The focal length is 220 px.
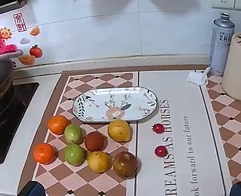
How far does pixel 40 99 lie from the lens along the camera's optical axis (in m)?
0.826

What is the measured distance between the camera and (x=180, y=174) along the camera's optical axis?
523mm

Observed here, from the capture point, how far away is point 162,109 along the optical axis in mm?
703

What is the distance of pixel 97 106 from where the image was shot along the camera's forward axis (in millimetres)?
741

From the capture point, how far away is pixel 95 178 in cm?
54.6

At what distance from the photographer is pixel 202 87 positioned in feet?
2.518

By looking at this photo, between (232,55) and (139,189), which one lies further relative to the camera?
(232,55)

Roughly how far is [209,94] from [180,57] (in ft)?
0.687

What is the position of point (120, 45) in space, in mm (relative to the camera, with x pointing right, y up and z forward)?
(-1, 209, 859)

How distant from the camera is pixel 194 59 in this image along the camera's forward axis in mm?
861

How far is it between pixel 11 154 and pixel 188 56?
0.749 metres

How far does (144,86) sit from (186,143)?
28.7cm

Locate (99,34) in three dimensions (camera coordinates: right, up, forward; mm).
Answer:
(-83, 245, 831)

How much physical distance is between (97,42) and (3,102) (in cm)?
42.1

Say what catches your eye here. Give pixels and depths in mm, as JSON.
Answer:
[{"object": "oval patterned plate", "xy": [89, 105], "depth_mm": 749}, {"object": "checked cloth", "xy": [89, 191], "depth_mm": 518}]

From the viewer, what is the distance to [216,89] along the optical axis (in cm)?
74.7

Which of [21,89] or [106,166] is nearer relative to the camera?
[106,166]

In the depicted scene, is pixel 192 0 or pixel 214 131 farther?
pixel 192 0
